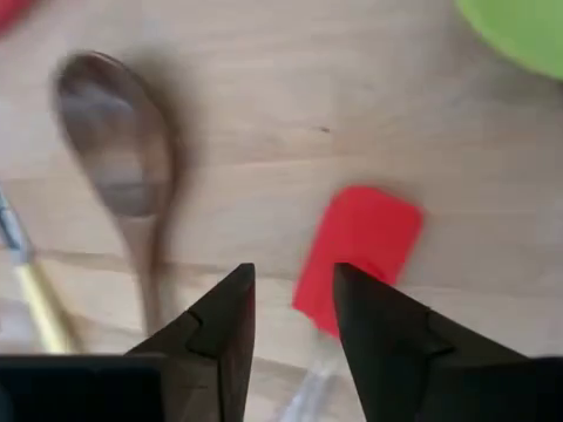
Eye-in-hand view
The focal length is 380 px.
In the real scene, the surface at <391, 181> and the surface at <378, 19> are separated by 0.049 meters, point to point.
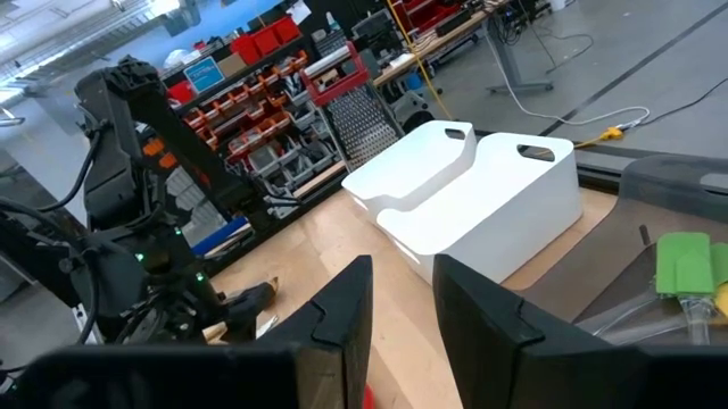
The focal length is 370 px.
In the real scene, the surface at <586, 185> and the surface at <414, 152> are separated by 0.256 meters, point to point.
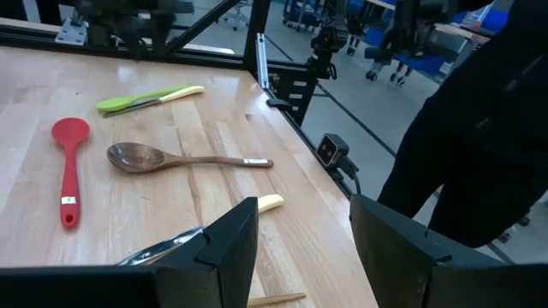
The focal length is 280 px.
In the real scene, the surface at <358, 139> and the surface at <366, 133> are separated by 0.192 meters, point to point.
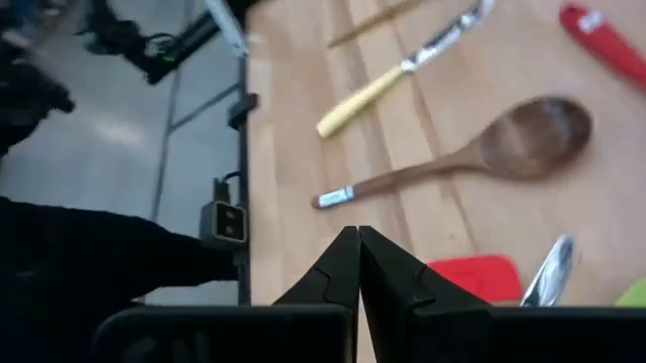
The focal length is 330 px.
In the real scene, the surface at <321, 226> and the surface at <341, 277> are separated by 0.265 meters, point to point.
